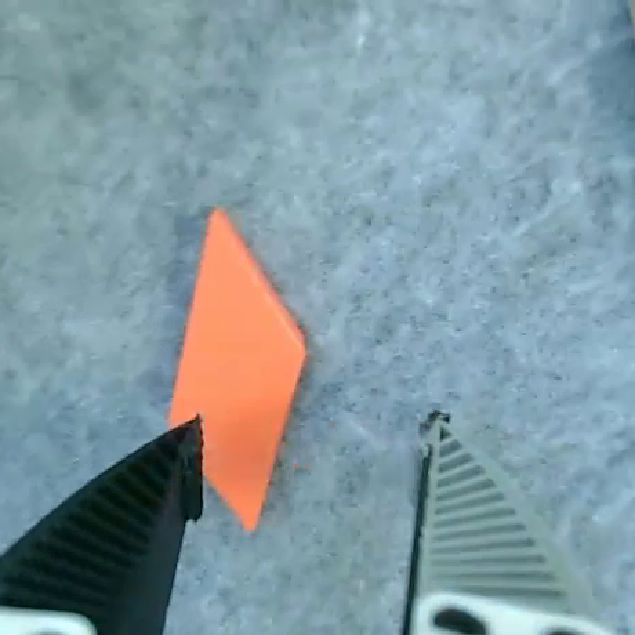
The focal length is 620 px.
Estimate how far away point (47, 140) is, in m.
0.125
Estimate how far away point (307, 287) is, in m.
0.134
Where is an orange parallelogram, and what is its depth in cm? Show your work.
Pixel: (239, 365)
Opposite edges: (180, 358), (298, 382)
Apparent size = sqrt((298 - 180)^2 + (382 - 358)^2) = 120 px
Physical size: about 2.5 cm
Depth = focal length * physical size / apparent size = 620 * 2.5 / 120 = 12.9 cm
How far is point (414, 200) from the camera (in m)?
0.126
